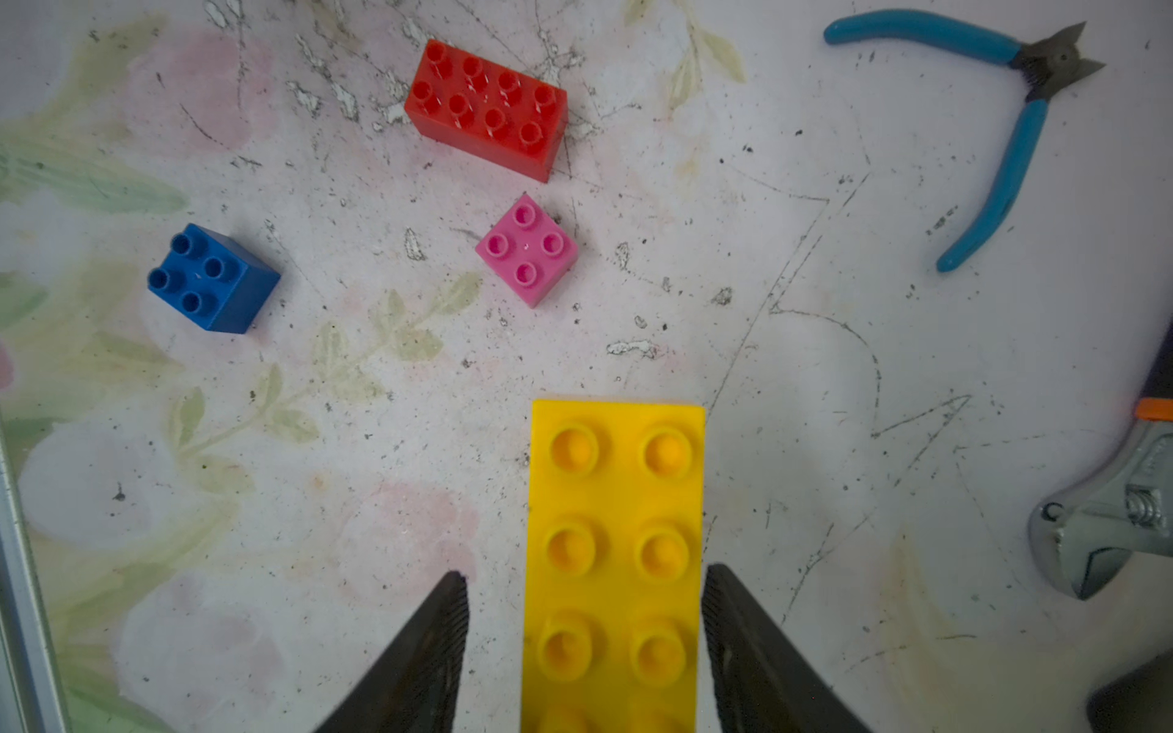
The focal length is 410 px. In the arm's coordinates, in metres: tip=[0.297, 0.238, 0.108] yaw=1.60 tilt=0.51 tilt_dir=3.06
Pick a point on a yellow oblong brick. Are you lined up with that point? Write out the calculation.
Yellow oblong brick: at (613, 558)
Spot straight below the gripper: (583, 592)
Error right in the image ~ 0.003 m
Error up in the image ~ 0.016 m
Image right, in the arm's axes = (cos(yaw), sin(yaw)) = (cos(1.60), sin(1.60)) = (-0.029, 1.000)
Image up, in the arm's axes = (-sin(yaw), cos(yaw)) = (-1.000, -0.029)
Move = error right * image right + error up * image up = 0.003 * (-0.029, 1.000) + 0.016 * (-1.000, -0.029) = (-0.016, 0.003) m
New position = tip + move = (0.297, 0.238) + (-0.016, 0.003) = (0.281, 0.241) m
Distance to move = sqrt((-0.016)**2 + 0.003**2) = 0.016 m
Lined up (within 0.02 m)? 0.016 < 0.02, so yes
